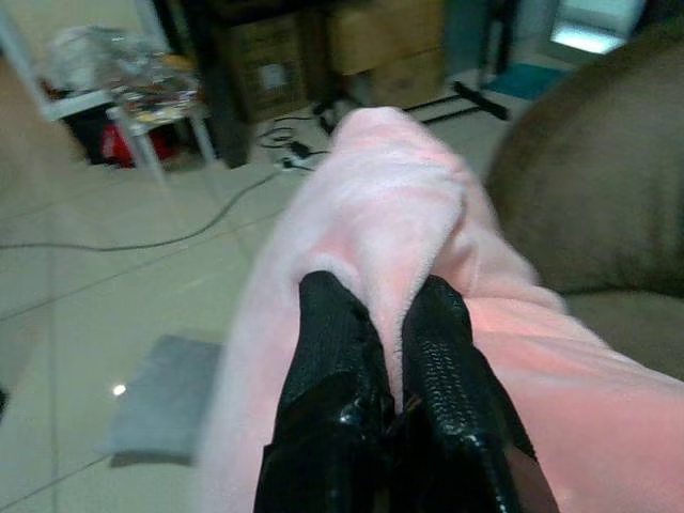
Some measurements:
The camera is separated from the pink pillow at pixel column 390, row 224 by 9.2 cm.
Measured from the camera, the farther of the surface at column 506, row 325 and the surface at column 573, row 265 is the surface at column 573, row 265.
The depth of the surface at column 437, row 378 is 6.2 cm.
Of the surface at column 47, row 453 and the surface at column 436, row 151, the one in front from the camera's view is the surface at column 436, row 151.
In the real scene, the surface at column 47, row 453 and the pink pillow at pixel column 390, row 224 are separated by 118.0 cm, point to point.
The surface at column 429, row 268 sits 8.3 cm from the camera.
